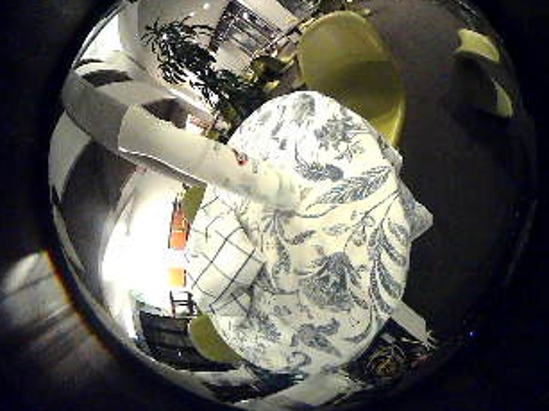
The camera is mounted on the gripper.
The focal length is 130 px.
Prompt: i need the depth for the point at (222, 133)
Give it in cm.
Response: I'd estimate 289.6 cm.

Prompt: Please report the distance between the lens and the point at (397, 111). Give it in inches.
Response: Maybe 11.2 in.

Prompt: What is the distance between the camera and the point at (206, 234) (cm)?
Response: It's roughly 28.3 cm from the lens.

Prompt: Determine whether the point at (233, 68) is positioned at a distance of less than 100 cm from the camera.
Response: no

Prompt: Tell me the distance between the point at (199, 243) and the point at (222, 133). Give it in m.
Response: I'd say 3.369 m.

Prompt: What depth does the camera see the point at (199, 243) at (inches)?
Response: About 11.2 in.

